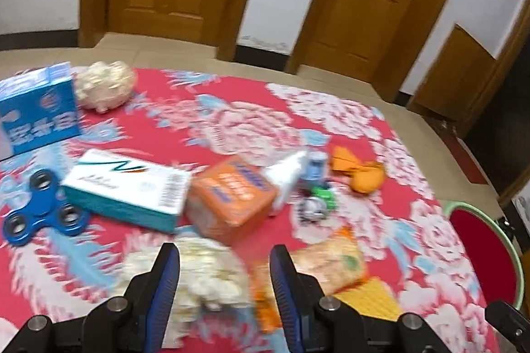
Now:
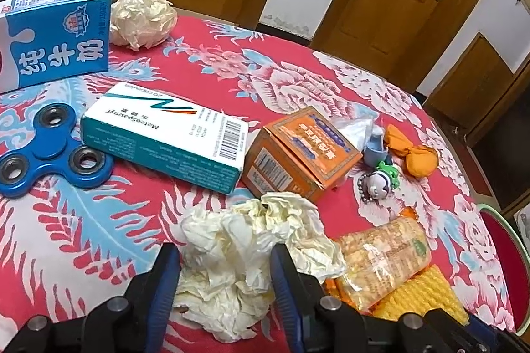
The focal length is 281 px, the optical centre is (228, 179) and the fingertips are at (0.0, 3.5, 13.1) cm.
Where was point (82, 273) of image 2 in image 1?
[71, 296]
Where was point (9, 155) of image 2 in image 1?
[13, 214]
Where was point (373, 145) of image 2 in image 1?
[316, 170]
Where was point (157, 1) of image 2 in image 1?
[116, 68]
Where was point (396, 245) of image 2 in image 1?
[322, 262]
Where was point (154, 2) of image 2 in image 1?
[112, 70]
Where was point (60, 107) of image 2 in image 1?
[47, 172]
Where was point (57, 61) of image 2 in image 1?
[40, 132]
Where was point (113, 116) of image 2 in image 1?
[83, 182]
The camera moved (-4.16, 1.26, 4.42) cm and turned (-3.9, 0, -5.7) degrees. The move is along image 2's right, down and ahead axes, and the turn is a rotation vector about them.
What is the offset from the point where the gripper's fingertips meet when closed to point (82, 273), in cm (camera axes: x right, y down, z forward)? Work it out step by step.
Match in image 1: (71, 296)
Lens distortion: too large to triangulate
Depth ~ 11.2 cm
Right of the camera ~ -6.7 cm
Down from the camera ~ 4.4 cm
Offset = (right, down, depth) - fingertips = (-6.7, 4.4, 11.2) - (0.0, 3.5, 13.1) = (-6.7, 0.9, -1.9) cm
Between the fingers? no
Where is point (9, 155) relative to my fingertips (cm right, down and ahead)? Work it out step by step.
Match in image 1: (13, 214)
Lens distortion: too large to triangulate
Depth ~ 12.3 cm
Right of the camera ~ -12.4 cm
Down from the camera ~ -1.4 cm
Offset = (right, down, depth) - fingertips = (-12.4, -1.4, 12.3) - (0.0, 3.5, 13.1) = (-12.4, -4.9, -0.8) cm
Between the fingers? no
